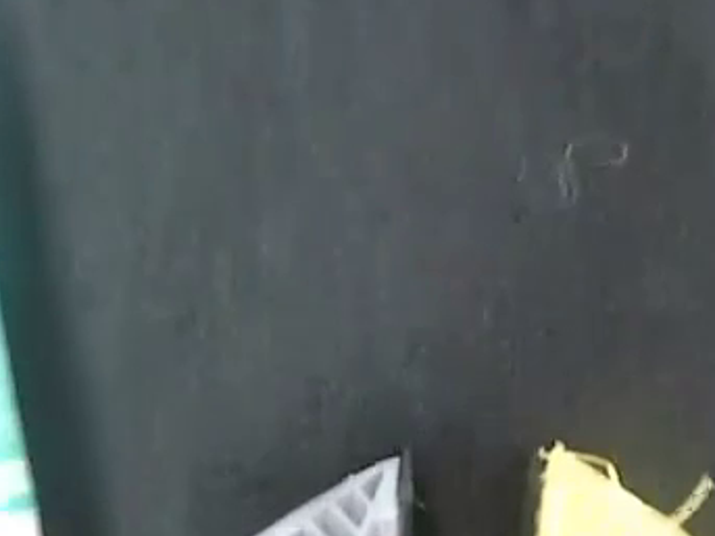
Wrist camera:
distance from camera to pixel <411, 307>? 16.1 centimeters
Give me the depth of pixel <682, 386>. 15.9 centimeters
Could you estimate how far pixel <503, 53> is from the camera? 16.6 centimeters
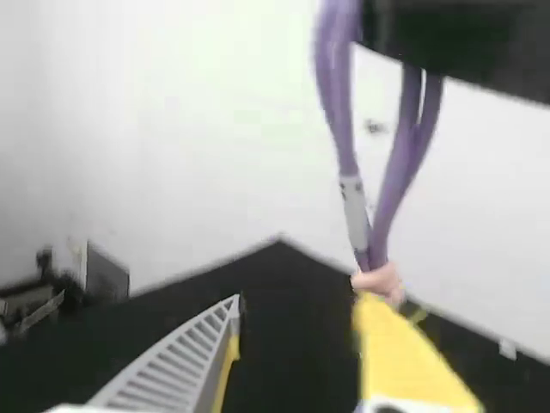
distance from camera to pixel <314, 177>? 87.4 centimeters
Give me the depth of pixel <158, 118>. 123.1 centimeters
Could you estimate how far pixel <498, 206> is from the camera? 64.7 centimeters
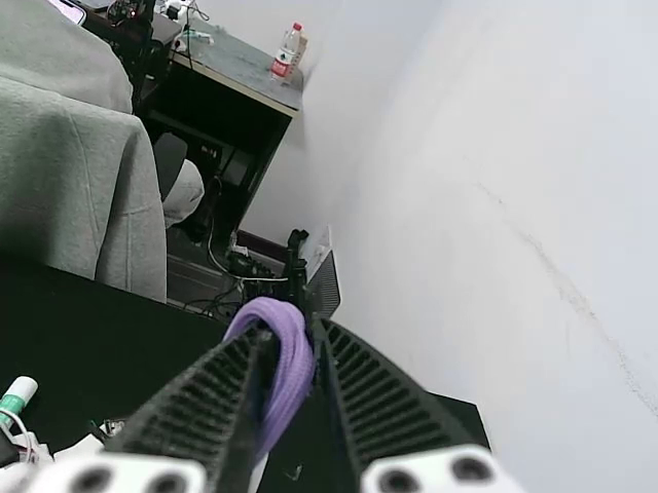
distance from camera to pixel <331, 96>? 199.4 centimeters
Give me the depth of pixel <593, 77>. 80.5 centimeters
Could you estimate how far pixel <370, 334> is from the camera? 131.8 centimeters
